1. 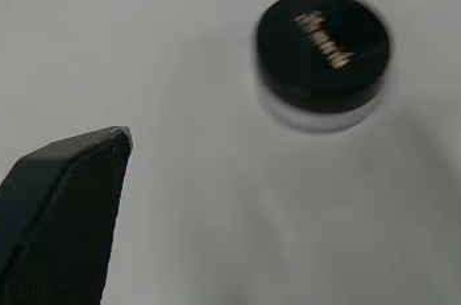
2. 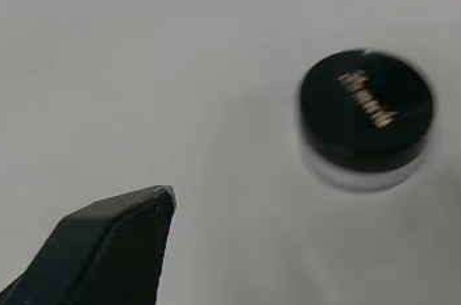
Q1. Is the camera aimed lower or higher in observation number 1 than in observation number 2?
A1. lower

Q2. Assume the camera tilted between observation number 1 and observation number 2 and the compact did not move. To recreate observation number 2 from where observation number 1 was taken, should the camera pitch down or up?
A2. up

